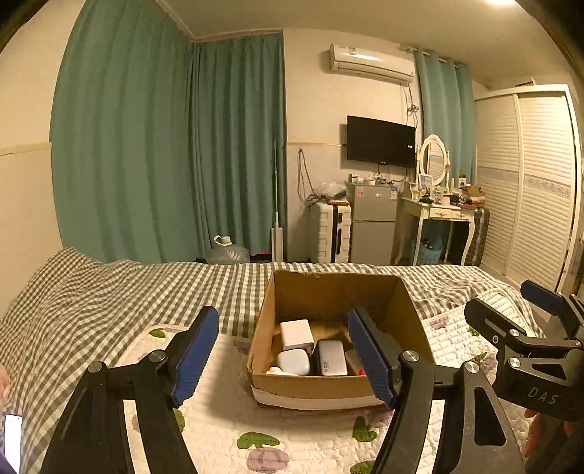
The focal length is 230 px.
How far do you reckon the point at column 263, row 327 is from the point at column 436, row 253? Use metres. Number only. 2.09
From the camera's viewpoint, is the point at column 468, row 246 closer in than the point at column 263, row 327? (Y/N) N.
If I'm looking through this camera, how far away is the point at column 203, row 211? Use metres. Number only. 2.18
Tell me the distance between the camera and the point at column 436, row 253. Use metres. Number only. 1.85
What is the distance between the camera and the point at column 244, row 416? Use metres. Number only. 0.23
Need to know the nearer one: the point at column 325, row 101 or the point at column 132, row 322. point at column 132, row 322
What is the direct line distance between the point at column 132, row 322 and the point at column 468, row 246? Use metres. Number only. 2.58
